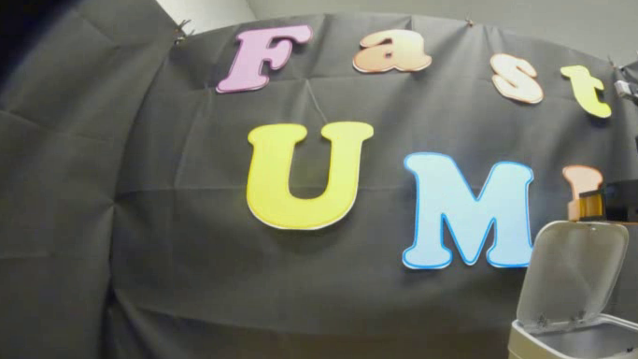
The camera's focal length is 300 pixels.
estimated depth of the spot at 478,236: 677 mm
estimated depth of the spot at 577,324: 313 mm
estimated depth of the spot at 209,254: 780 mm
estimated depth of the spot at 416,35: 958 mm
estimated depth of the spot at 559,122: 775 mm
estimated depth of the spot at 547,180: 713 mm
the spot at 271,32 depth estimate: 1053 mm
